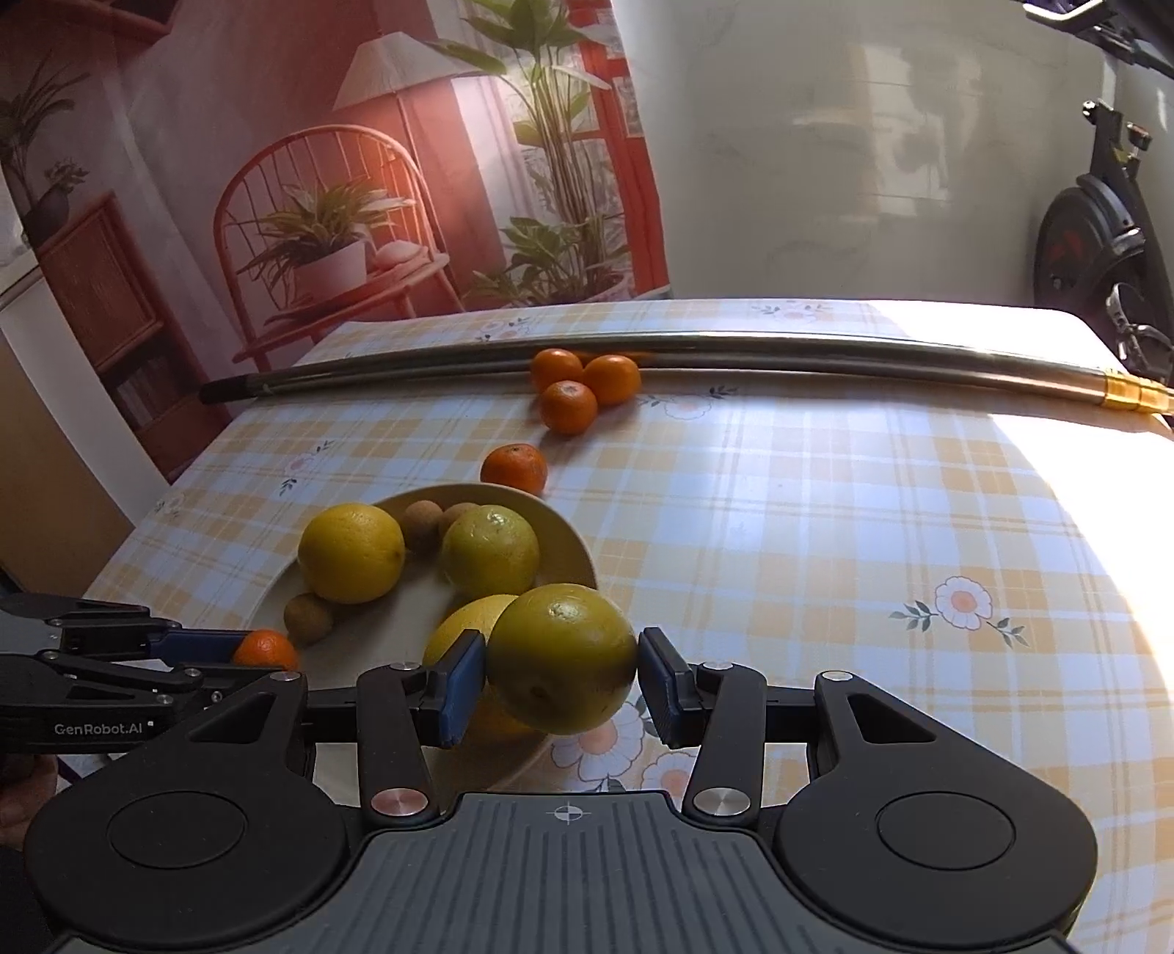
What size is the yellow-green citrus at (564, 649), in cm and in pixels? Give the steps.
Actual size ≈ 4.0 cm
Edge pixels: (536, 729), (586, 588)
Apparent size = √((586 - 536)² + (729 - 588)²) = 150 px
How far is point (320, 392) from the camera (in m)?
0.535
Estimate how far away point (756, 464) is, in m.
0.305
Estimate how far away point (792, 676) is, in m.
0.209
